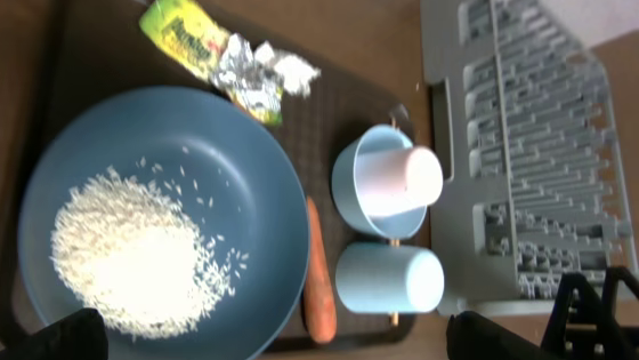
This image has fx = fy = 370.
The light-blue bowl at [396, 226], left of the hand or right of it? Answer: I'd say right.
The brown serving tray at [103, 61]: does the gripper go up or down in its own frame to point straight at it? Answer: It's up in the gripper's frame.
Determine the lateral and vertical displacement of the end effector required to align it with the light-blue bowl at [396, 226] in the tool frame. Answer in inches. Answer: The gripper should go 5.0 in to the right and 4.9 in down.
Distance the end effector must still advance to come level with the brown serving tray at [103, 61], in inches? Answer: 9.0 in ahead.
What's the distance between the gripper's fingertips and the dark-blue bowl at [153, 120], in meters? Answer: Close to 0.223 m.
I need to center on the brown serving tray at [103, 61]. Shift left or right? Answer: Left!
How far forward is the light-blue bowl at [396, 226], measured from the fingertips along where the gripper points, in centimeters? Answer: Estimated 26.6 cm.
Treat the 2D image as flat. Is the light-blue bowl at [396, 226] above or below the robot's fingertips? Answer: The light-blue bowl at [396, 226] appears above the robot's fingertips in the 2D image.
